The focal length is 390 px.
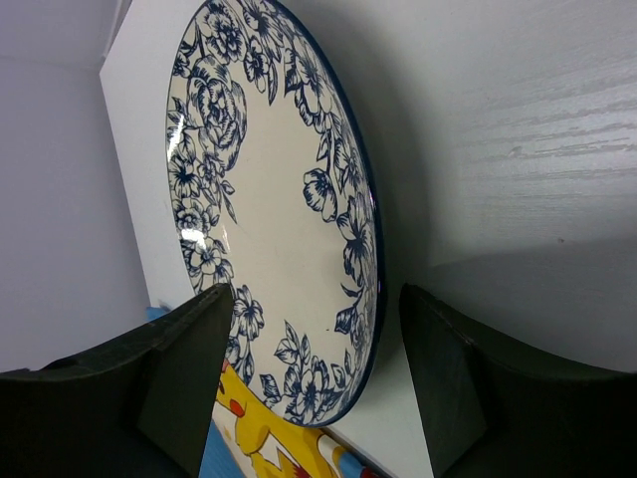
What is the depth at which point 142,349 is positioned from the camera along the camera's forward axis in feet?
0.27

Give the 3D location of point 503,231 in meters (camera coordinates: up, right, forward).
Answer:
(0.002, 0.055, 0.115)

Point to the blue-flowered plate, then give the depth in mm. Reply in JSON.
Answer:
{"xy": [280, 229], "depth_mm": 209}

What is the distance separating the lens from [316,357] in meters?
0.20

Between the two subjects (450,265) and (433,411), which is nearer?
(433,411)

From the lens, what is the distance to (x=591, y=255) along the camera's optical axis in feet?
0.32

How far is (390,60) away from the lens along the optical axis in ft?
0.44

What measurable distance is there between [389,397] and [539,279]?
9.1cm

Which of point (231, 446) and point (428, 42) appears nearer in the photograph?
point (428, 42)

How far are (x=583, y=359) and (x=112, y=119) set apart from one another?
0.57 metres

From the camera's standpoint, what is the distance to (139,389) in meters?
0.07

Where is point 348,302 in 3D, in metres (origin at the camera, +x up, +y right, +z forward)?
(-0.027, 0.014, 0.166)

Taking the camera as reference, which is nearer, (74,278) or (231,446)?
(231,446)

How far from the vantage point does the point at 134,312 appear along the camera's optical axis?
60.1 centimetres

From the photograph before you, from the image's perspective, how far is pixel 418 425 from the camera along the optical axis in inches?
6.30

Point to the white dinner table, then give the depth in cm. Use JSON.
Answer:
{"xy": [518, 119], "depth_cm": 10.5}

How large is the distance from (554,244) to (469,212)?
26 mm

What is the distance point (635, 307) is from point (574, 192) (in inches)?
1.19

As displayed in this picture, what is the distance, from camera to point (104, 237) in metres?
0.57
